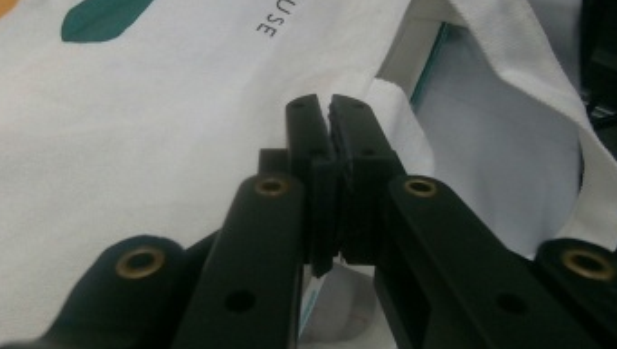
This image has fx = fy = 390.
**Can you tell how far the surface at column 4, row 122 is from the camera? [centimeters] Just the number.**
15.4

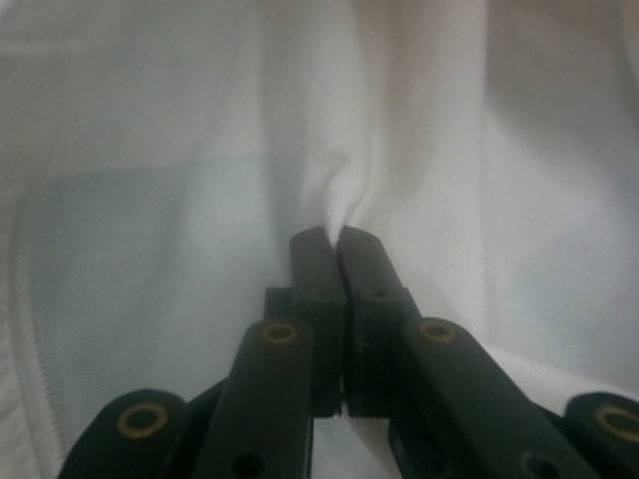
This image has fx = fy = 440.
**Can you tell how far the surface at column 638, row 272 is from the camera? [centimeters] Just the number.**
13.7

